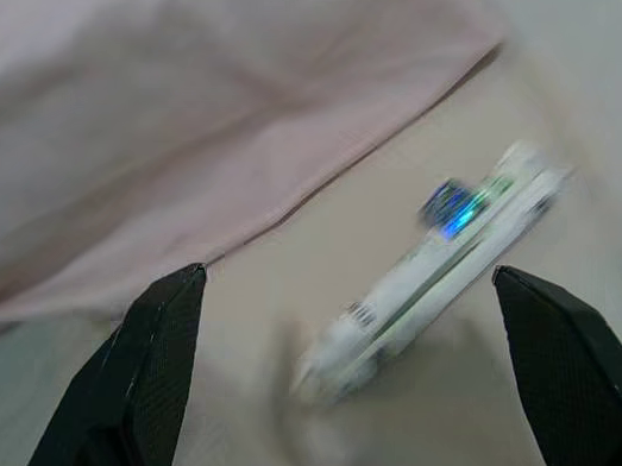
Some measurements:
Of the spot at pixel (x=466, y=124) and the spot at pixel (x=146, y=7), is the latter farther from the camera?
no
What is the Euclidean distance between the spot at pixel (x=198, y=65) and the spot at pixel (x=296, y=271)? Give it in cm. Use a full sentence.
The vector from the spot at pixel (x=198, y=65) to the spot at pixel (x=296, y=271) has a length of 10.9 cm.
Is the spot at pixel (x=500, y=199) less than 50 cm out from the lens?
yes
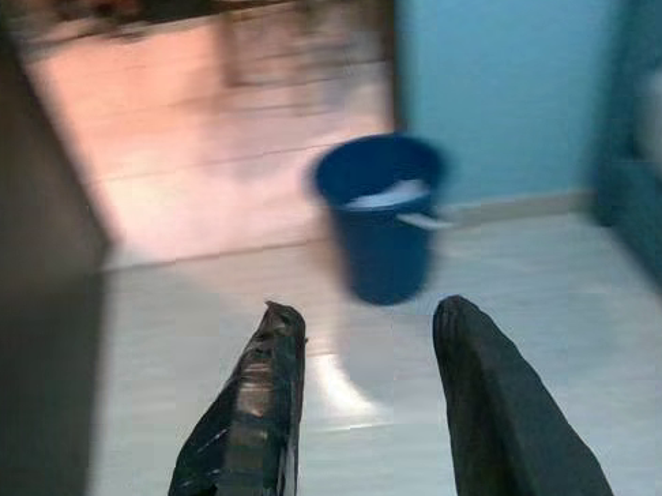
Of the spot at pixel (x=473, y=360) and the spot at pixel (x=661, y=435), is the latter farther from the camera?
yes
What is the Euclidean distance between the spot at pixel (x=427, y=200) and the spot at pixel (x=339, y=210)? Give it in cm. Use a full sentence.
The vector from the spot at pixel (x=427, y=200) to the spot at pixel (x=339, y=210) has a length of 15.8 cm.
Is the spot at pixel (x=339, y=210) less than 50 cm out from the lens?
no
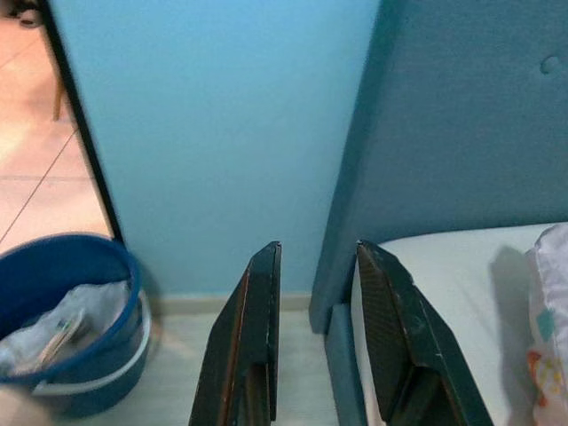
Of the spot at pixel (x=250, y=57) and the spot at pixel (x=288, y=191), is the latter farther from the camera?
yes
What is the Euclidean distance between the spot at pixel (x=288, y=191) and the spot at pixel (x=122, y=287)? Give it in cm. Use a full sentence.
The vector from the spot at pixel (x=288, y=191) to the spot at pixel (x=122, y=287) has a length of 40.8 cm.
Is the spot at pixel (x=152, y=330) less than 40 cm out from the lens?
no
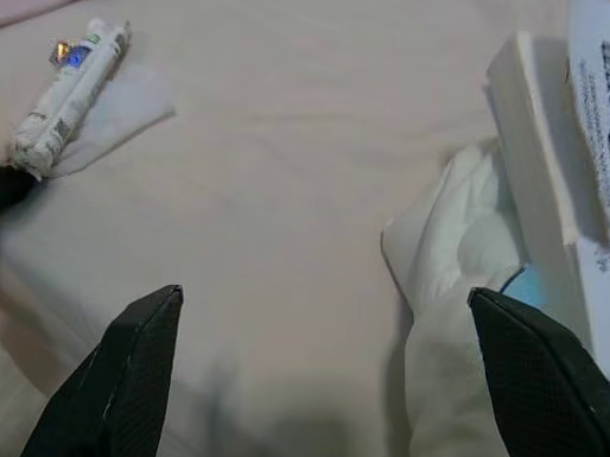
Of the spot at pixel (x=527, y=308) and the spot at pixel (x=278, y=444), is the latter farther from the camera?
yes
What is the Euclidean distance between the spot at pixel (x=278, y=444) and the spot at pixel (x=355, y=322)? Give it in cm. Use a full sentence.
The vector from the spot at pixel (x=278, y=444) to the spot at pixel (x=355, y=322) has a length of 6.7 cm.
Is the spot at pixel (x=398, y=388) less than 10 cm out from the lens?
no
